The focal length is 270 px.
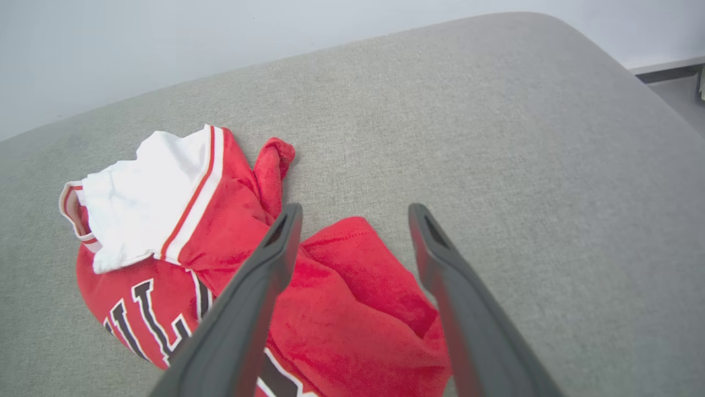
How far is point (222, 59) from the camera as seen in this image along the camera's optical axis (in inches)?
21.29

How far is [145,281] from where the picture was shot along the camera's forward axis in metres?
0.181

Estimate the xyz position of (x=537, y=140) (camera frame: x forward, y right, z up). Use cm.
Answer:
(22.6, 15.9, 4.7)

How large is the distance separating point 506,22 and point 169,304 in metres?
0.477

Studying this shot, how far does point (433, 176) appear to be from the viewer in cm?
22.1

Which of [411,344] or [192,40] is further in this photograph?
[192,40]

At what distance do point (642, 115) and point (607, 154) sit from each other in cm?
6.7

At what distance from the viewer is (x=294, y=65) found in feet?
1.218

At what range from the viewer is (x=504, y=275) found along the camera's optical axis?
17.5 cm

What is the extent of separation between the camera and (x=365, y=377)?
0.139m

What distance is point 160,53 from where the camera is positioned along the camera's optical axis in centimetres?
52.1

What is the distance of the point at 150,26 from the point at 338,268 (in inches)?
23.31

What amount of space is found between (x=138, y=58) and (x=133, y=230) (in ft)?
1.727

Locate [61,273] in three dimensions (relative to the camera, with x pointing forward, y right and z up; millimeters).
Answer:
(234, -265, -72)

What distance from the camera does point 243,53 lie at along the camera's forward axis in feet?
1.749

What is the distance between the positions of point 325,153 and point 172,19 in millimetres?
468

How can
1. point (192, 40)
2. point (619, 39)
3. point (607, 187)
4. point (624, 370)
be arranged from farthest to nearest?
1. point (619, 39)
2. point (192, 40)
3. point (607, 187)
4. point (624, 370)

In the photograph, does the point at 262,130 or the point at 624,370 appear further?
the point at 262,130

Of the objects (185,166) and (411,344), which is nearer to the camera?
(411,344)

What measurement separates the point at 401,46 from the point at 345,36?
23.0 centimetres

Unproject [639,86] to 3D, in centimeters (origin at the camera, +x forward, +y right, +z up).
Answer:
(24.9, 28.5, 10.7)

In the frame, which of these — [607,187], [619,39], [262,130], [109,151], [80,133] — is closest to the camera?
[607,187]

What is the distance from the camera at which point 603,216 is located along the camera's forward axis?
184mm
